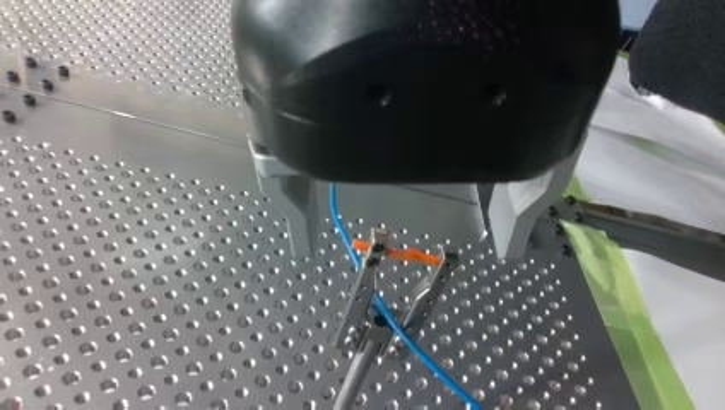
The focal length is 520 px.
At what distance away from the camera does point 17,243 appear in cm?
33.8

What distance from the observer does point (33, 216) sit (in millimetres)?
358

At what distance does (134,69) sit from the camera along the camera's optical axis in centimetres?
53.4

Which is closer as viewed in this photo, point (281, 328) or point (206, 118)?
point (281, 328)

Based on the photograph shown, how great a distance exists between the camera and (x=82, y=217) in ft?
1.21

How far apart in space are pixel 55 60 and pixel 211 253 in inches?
11.60

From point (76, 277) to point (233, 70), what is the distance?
32.8 cm

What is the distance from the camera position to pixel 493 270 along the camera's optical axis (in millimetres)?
444

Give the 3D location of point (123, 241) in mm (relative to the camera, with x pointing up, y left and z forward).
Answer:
(-14, 170, 362)

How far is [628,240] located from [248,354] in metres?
0.42

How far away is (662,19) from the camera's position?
95.2 centimetres

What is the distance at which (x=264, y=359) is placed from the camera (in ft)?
1.05

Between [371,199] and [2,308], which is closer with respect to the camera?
[2,308]

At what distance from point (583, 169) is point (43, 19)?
25.11 inches

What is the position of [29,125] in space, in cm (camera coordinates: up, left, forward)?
(7.8, 27.7, 42.6)

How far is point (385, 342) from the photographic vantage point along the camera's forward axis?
0.21 meters

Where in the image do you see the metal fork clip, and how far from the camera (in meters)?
[363, 299], 0.196 meters

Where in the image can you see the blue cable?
[412,349]

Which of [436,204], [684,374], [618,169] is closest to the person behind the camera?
[684,374]
